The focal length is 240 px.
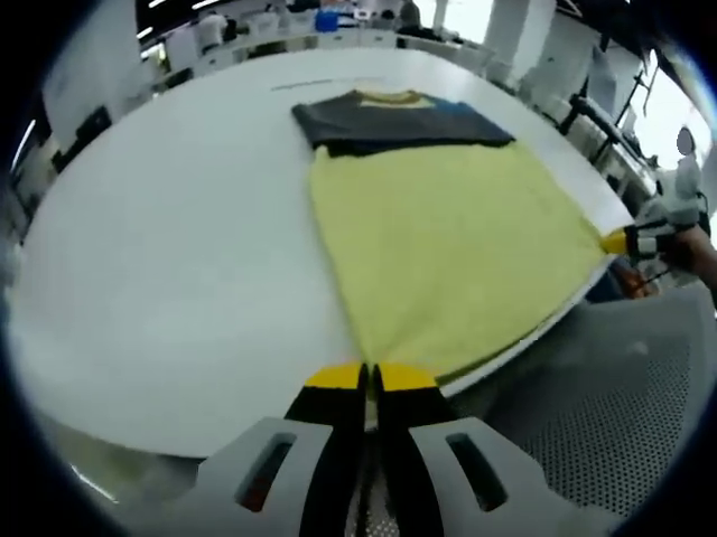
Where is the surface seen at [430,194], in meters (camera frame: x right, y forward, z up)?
(0.059, 0.211, 0.065)

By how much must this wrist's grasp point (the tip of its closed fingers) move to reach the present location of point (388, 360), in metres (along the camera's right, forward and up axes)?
(0.015, 0.006, -0.006)

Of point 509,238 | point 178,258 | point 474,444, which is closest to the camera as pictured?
point 474,444

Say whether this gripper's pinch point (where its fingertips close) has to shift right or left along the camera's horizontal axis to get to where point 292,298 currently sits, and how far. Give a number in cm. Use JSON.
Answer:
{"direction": "left", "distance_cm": 4.8}

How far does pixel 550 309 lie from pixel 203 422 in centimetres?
28.0

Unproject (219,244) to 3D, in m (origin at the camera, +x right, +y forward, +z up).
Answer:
(-0.125, 0.173, 0.016)

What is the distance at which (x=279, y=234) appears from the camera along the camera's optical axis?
0.182 meters

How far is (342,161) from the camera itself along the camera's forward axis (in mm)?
227

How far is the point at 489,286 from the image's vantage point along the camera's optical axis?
0.540ft

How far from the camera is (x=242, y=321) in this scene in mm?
143

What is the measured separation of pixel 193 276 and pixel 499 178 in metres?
0.329

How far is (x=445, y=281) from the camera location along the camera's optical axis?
164mm

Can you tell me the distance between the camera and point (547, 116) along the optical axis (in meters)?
2.786

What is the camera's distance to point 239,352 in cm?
13.2

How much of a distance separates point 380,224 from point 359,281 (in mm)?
53

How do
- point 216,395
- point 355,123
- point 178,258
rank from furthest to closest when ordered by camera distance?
1. point 355,123
2. point 178,258
3. point 216,395

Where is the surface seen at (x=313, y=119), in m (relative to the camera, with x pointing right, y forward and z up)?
(-0.071, 0.265, 0.188)

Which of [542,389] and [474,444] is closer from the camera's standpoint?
[474,444]

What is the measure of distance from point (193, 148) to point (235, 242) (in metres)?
0.228

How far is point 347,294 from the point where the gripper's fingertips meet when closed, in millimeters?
45

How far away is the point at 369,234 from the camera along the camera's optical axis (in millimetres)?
181

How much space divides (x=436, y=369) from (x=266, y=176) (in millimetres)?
230

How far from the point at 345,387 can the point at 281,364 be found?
64 mm

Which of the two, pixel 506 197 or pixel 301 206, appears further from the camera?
pixel 506 197

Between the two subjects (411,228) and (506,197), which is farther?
(506,197)

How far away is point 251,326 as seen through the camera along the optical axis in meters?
0.142

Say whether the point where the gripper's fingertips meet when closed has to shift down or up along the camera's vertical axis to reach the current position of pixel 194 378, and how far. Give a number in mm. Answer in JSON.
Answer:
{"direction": "down", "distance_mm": 29}
